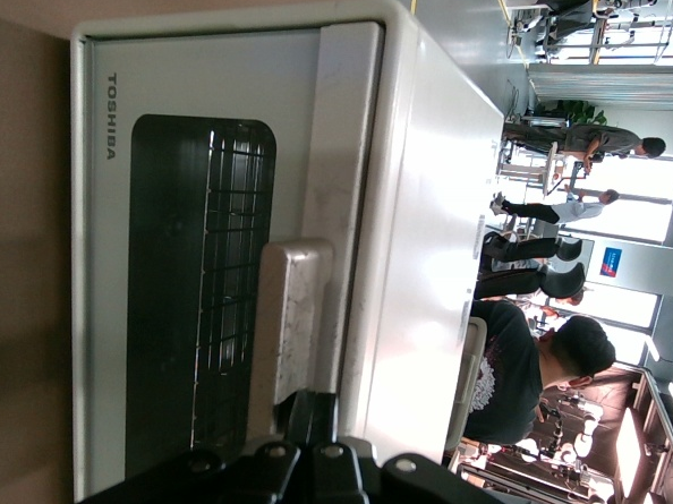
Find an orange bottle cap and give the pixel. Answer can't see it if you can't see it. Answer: can't see it
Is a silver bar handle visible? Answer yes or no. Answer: yes
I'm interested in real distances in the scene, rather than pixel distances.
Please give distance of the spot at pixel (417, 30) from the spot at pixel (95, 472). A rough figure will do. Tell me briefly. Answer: About 12in.
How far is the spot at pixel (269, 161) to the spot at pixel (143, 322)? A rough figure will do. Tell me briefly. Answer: About 5in apart.
